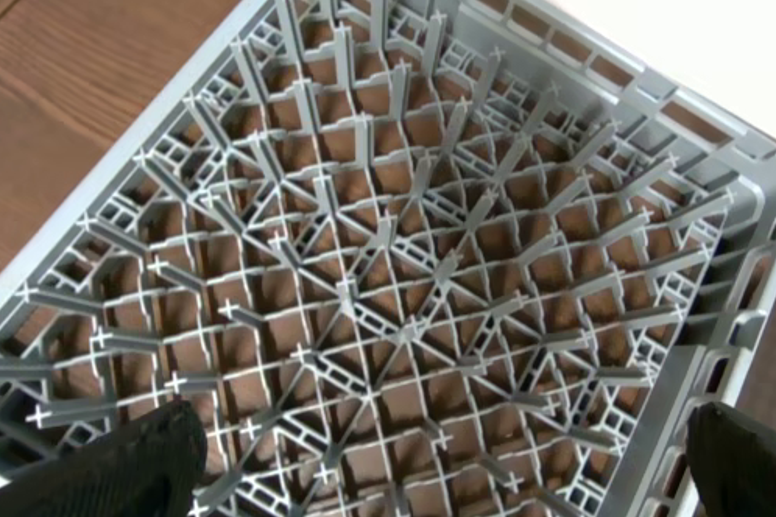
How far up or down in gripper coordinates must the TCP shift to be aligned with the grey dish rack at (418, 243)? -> 4.4 inches down
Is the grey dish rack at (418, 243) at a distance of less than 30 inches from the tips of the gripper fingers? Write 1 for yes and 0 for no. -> 1
